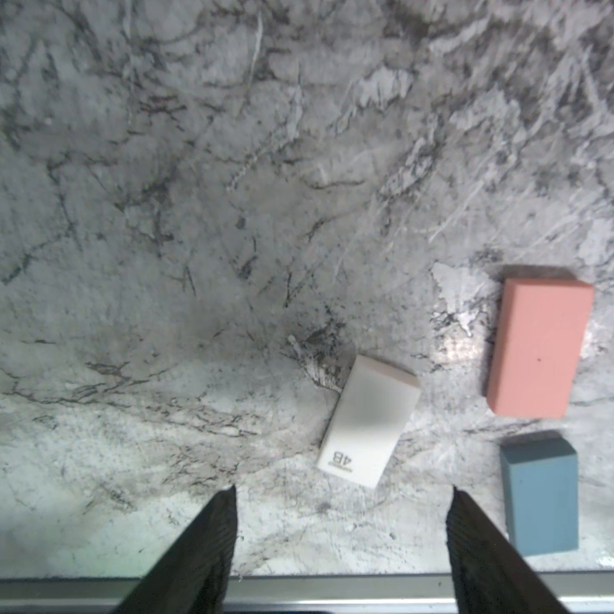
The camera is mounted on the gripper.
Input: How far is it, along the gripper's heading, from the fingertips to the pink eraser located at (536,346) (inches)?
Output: 1.3in along the approach axis.
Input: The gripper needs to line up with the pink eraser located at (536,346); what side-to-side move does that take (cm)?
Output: Maybe 6.5cm right.
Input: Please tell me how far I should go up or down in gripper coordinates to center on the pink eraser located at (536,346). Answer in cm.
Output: It's 2.9cm up.
